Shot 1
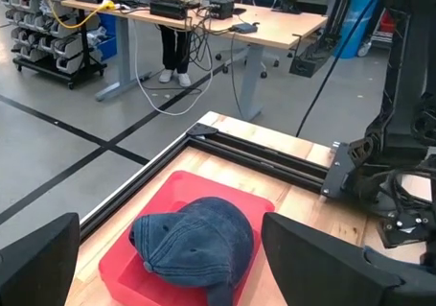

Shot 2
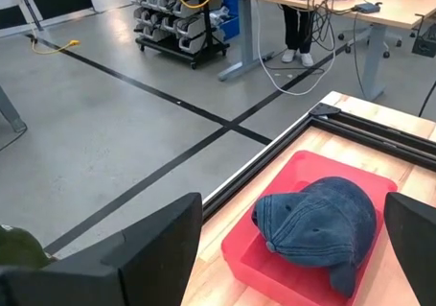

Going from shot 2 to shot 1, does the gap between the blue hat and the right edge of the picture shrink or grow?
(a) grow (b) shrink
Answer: a
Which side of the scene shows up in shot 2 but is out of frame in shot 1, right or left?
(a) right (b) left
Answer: b
